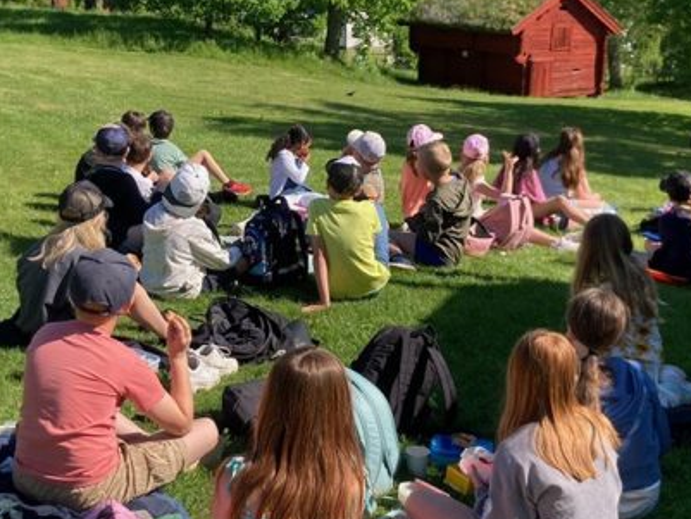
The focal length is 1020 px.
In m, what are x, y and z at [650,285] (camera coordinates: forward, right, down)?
(6.33, 1.89, 0.16)

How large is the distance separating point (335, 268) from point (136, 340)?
185 cm

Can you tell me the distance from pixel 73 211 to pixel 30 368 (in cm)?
221

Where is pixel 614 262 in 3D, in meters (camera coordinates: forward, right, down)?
(6.21, 1.64, 0.02)

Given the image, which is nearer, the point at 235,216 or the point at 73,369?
the point at 73,369

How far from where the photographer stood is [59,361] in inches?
184

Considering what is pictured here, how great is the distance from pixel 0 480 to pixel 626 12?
4557cm

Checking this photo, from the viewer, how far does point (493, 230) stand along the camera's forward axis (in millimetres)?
11097

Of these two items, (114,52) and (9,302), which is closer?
(9,302)

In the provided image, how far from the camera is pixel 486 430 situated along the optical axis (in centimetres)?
636

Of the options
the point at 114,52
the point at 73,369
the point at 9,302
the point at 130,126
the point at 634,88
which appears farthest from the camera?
the point at 634,88

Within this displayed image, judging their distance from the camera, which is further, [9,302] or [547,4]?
[547,4]

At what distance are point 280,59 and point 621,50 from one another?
19975 mm

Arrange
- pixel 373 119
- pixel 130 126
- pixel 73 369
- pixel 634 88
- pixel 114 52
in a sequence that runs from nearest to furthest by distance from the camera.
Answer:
pixel 73 369 < pixel 130 126 < pixel 373 119 < pixel 114 52 < pixel 634 88

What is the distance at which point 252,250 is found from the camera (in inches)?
348

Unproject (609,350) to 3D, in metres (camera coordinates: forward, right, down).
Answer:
(5.05, 1.31, 0.45)

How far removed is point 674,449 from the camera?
6.07m

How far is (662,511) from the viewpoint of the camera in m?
5.36

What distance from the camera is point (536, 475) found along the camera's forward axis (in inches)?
166

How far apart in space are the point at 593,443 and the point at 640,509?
3.55ft

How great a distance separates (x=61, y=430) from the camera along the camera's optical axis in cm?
467

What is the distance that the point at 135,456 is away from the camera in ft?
16.6

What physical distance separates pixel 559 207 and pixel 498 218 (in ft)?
3.87
